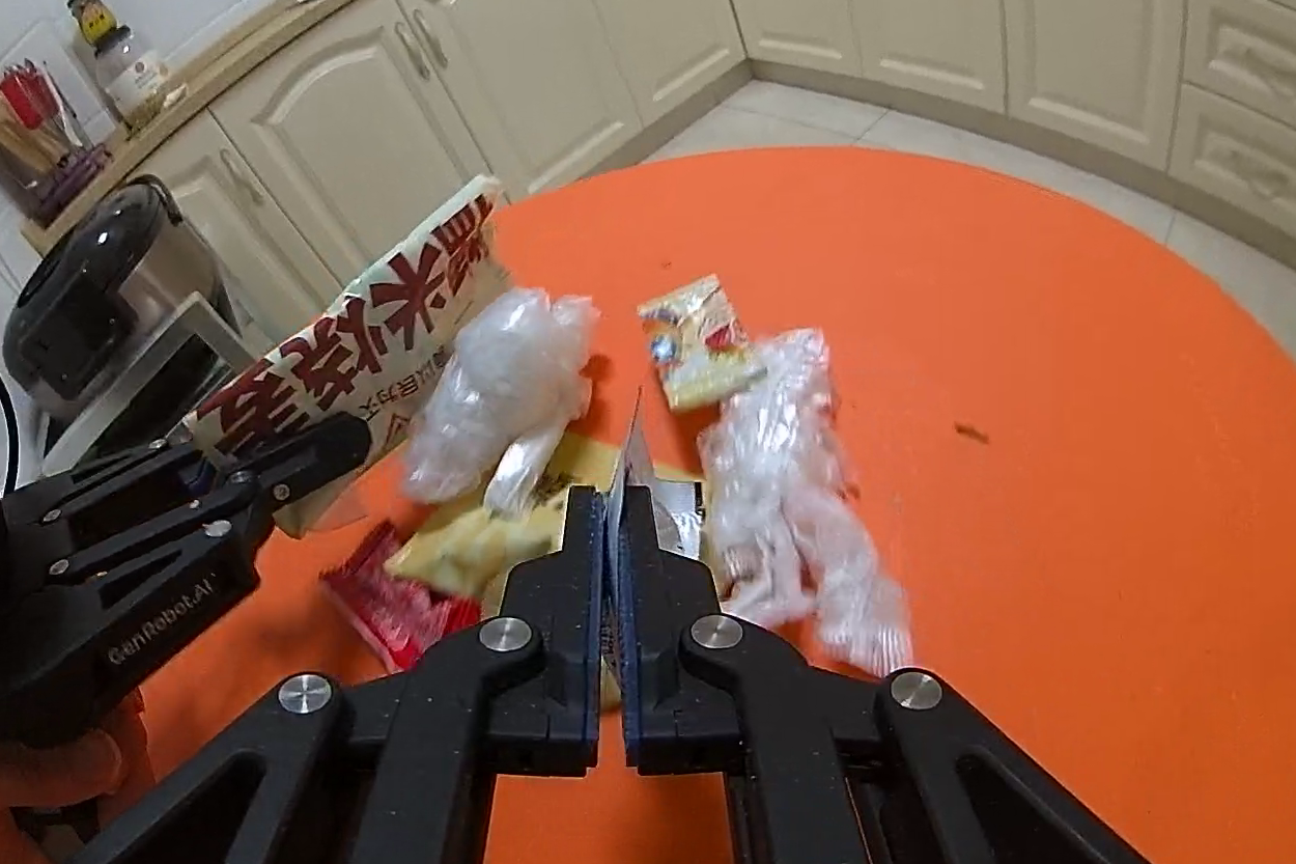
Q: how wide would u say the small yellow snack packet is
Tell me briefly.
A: Just about 3.3 centimetres.
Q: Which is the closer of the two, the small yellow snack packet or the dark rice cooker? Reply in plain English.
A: The small yellow snack packet, by the look of it.
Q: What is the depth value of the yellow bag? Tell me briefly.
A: Maybe 18.0 centimetres.
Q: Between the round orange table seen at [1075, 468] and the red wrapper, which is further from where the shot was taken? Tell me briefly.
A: The red wrapper.
